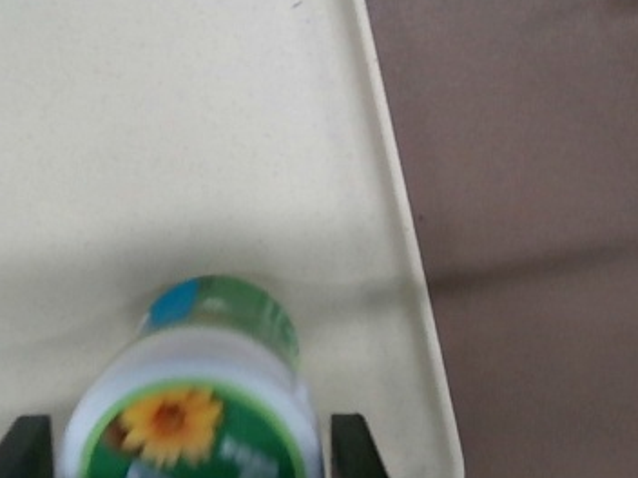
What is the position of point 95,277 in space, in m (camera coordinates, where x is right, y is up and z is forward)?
(-0.072, -0.013, 0.219)

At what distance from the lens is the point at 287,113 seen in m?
0.215

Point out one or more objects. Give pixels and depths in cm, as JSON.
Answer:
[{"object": "cream tray", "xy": [15, 33], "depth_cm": 20.6}]

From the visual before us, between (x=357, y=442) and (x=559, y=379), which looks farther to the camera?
(x=559, y=379)

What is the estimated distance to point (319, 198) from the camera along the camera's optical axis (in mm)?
219

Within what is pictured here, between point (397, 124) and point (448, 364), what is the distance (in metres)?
0.079

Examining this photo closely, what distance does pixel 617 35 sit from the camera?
22.0 cm

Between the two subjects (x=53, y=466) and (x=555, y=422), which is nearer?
(x=53, y=466)

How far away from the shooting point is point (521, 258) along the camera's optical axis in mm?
228

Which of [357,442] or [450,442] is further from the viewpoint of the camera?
[450,442]

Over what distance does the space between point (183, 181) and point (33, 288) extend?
6.0 cm

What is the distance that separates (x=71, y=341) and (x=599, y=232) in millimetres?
171

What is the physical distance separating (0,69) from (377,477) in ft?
0.550

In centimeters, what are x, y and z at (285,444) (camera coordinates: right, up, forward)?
(-0.7, -3.9, 13.5)

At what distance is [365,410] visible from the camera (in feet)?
0.754

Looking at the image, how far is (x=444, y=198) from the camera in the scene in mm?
224

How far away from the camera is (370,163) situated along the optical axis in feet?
0.718

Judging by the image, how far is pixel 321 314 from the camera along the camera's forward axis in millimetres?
225
